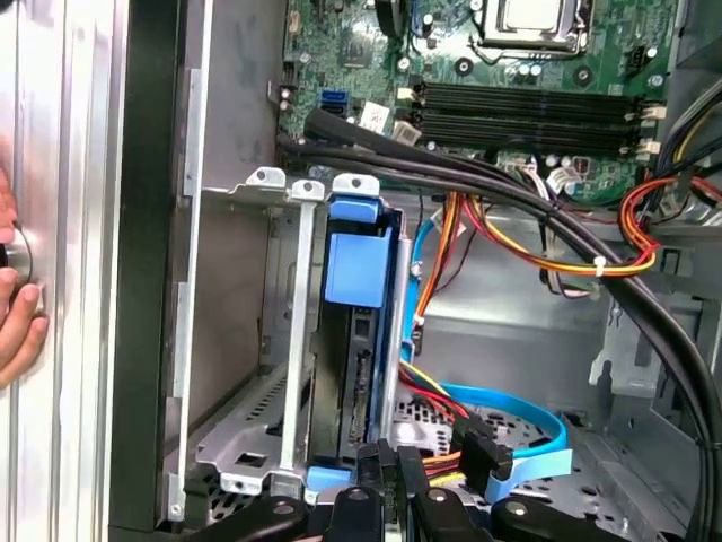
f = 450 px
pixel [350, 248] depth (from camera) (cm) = 17
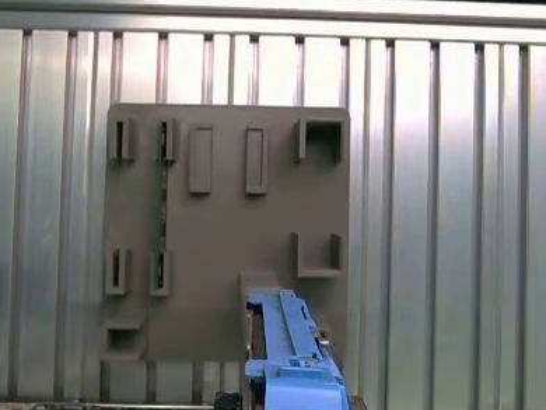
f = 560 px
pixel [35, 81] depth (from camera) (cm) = 47
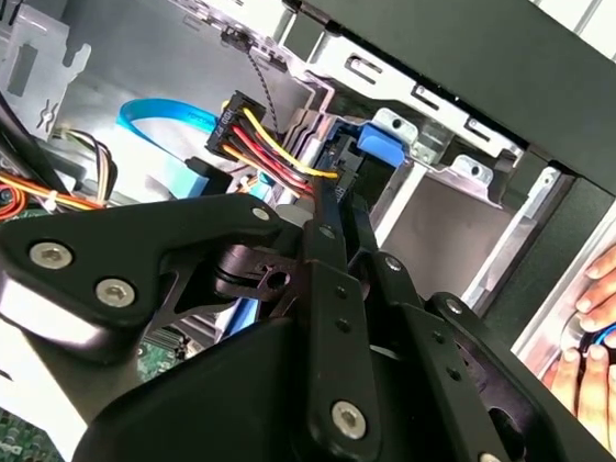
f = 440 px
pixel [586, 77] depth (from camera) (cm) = 15
